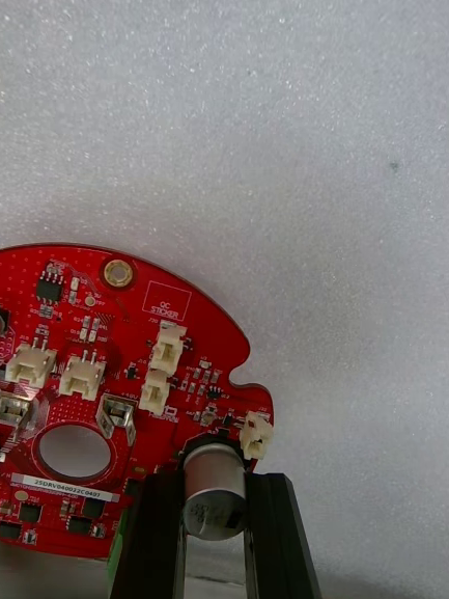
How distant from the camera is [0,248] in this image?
9.6 cm

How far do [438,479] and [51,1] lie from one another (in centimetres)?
17.8

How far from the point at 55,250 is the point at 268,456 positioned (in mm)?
92

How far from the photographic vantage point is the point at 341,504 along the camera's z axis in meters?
0.15

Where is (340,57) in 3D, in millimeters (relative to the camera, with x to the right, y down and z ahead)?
(25, -52, 87)

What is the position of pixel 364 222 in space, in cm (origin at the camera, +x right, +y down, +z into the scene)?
(3.5, -1.9, 10.3)

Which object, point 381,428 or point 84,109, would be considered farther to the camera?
point 381,428

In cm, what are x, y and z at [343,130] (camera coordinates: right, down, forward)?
(2.7, -3.9, 9.3)

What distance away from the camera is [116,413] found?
10.5cm

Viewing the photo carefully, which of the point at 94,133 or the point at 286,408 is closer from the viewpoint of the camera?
the point at 94,133

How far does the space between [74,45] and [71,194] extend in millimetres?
31

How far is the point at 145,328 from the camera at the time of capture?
99mm

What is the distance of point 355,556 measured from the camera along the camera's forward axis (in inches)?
6.36

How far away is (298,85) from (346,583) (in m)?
0.19

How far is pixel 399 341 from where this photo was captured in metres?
0.12

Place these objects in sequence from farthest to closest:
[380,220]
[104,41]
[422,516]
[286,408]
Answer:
[422,516] > [286,408] > [380,220] > [104,41]

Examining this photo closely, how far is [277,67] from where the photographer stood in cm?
8.6

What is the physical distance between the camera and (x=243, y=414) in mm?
111

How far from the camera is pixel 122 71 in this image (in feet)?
0.27

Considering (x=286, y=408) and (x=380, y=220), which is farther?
(x=286, y=408)

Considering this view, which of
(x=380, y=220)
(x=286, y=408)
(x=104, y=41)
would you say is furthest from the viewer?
(x=286, y=408)

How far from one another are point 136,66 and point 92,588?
0.512 feet

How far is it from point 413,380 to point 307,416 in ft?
0.11
